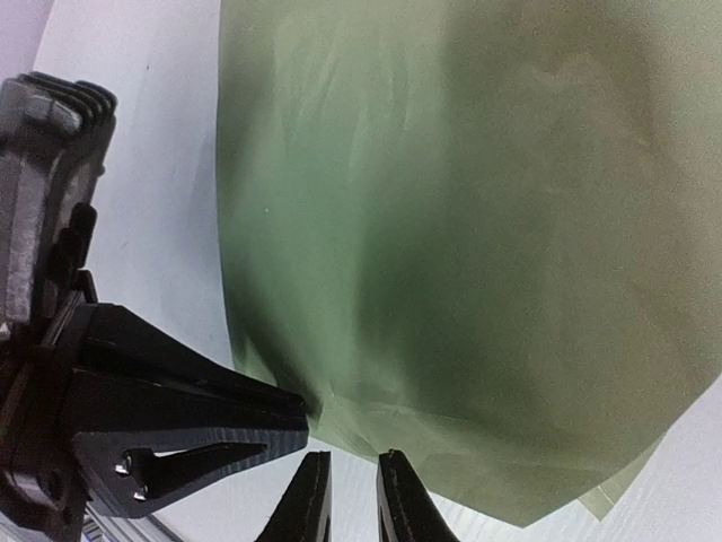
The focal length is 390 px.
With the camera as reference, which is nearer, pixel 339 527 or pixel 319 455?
pixel 319 455

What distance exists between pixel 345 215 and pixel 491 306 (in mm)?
62

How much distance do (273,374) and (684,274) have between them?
16.3 cm

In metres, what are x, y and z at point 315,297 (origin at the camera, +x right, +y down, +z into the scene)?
(-0.015, 0.010, 0.152)

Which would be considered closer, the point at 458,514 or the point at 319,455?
the point at 319,455

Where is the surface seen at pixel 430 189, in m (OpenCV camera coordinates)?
(0.026, -0.028, 0.129)

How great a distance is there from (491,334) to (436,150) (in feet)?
0.213

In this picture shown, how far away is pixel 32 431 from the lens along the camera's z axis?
0.227ft

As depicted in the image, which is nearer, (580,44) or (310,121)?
(580,44)

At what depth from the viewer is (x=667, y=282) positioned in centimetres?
9.6

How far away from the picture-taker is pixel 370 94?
5.34 inches

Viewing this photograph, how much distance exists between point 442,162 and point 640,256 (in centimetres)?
7.3

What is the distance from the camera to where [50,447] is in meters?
0.072

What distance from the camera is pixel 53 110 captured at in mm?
54

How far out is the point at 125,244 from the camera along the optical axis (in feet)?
0.723

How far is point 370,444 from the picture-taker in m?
0.146

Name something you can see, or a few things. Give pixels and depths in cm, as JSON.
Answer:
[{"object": "paper", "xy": [474, 226], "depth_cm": 12.3}]

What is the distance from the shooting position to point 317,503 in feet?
0.239
